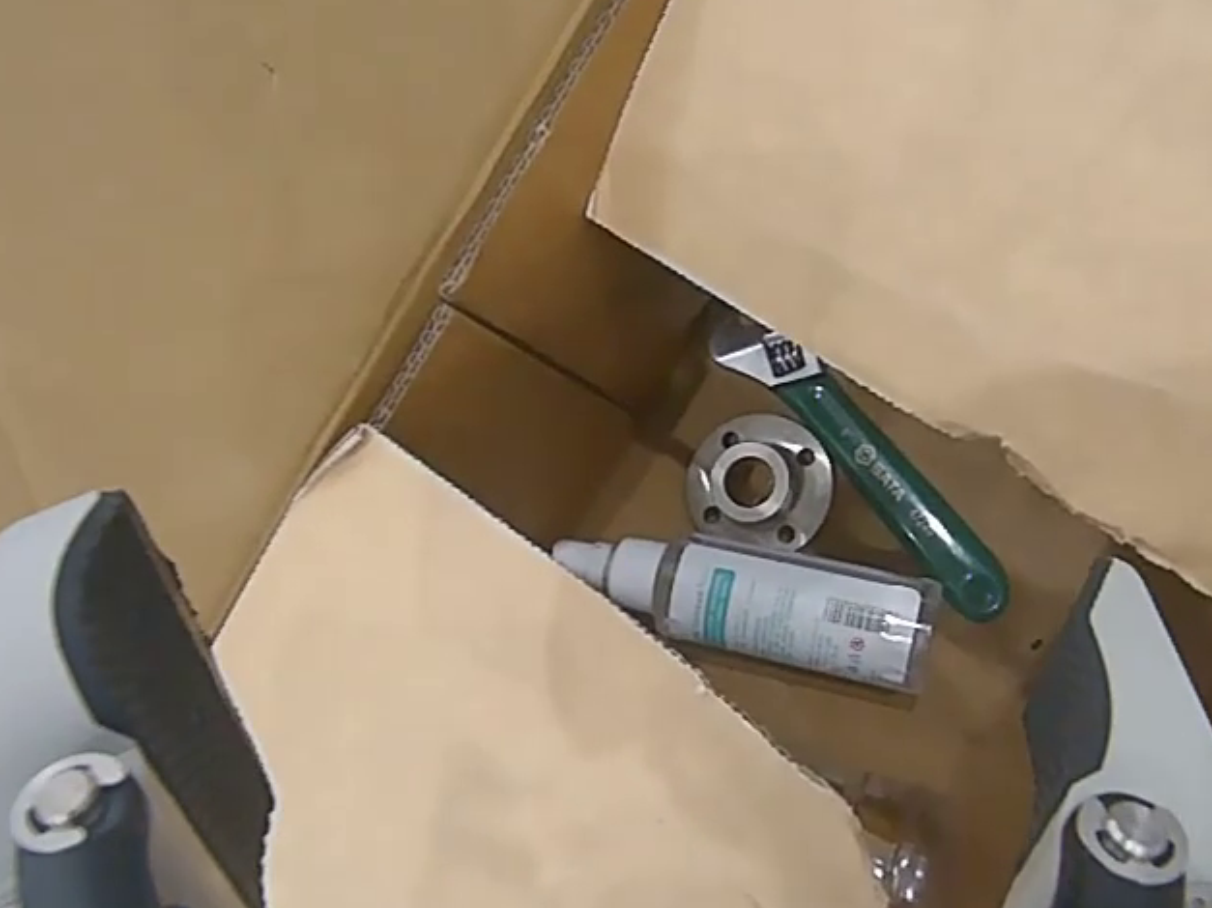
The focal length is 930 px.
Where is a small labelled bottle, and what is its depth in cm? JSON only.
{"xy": [783, 613], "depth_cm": 30.8}
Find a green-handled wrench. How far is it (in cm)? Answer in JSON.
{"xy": [895, 489], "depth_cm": 32.7}
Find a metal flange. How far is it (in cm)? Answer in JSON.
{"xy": [762, 480], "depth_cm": 35.0}
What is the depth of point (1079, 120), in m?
0.19
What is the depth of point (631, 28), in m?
0.23
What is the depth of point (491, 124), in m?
0.23
